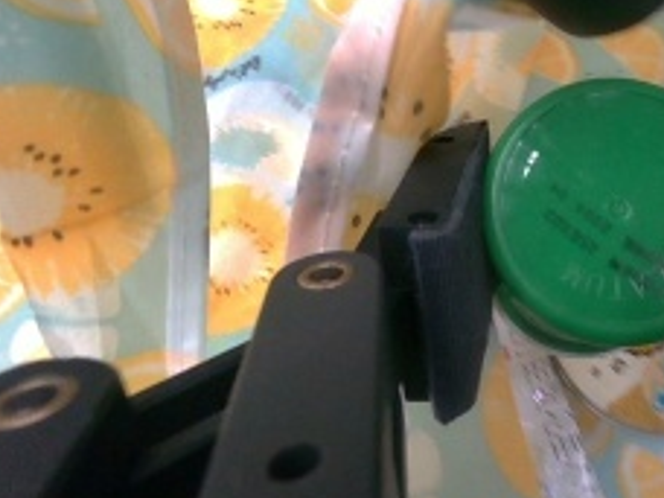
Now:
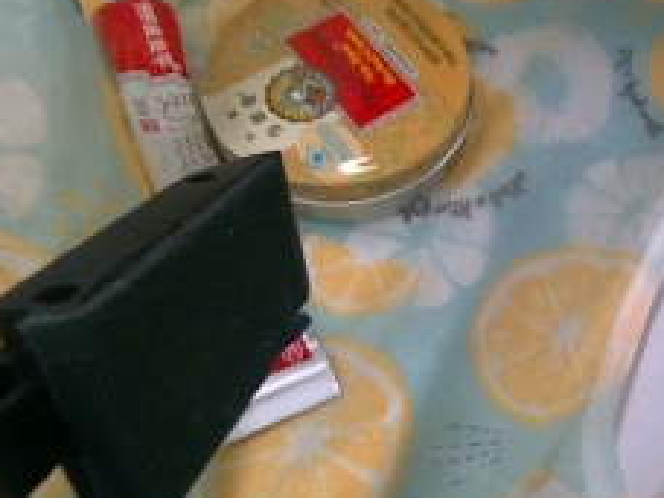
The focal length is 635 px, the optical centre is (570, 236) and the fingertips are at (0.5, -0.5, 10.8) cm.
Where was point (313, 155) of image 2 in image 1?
[658, 396]
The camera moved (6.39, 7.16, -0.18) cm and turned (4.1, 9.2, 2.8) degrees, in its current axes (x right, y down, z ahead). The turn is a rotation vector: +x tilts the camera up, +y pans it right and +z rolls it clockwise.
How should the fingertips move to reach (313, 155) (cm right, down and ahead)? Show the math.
Match in image 1: (658, 396)
Lens distortion: small
Without the rotation = (658, 396) rotated by (-4.1, -9.2, -2.8) degrees = (565, 441)
Shift in y = 441 − 155 = 286 px
Pixels from centre = 441 − 236 = 205 px
Depth = (focal length × move down − pixels from centre × move ahead) / shift = (635 × 7.16 − 205 × (-0.18)) / 286 = (4546.6 − (-36.9)) / 286 = 4583.5 / 286 = 16.0 cm
Right of the camera = (x − centre x) × depth / focal length = (313 − 570) × 16.0 / 635 = -6.5 cm
Down from the camera = (y − centre y) × depth / focal length = (155 − 236) × 16.0 / 635 = -2.0 cm
From the fingertips = (right, down, depth) − fingertips = (-6.5, -2.0, 16.0) − (0.5, -0.5, 10.8) = (-7.0, -1.5, 5.2) cm
Is that point where the fingertips would close? no
